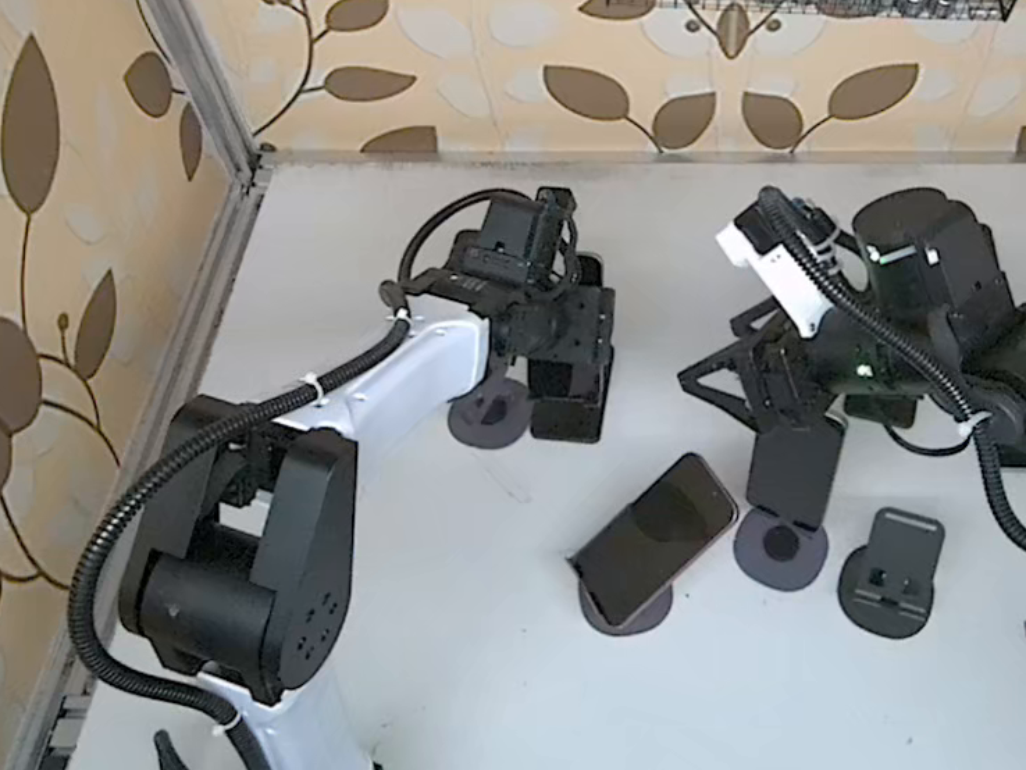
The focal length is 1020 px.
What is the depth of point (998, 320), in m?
0.592
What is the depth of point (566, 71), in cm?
118.2
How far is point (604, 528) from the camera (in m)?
0.853
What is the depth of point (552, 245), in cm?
77.9
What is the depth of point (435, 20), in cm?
112.2
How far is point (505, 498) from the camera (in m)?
0.958
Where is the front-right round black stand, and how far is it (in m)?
(887, 583), 0.843 m
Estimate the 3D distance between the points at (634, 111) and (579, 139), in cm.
7.8
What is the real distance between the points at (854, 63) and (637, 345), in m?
0.408
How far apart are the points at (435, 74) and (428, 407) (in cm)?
64.3
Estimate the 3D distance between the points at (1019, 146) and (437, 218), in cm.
74.6
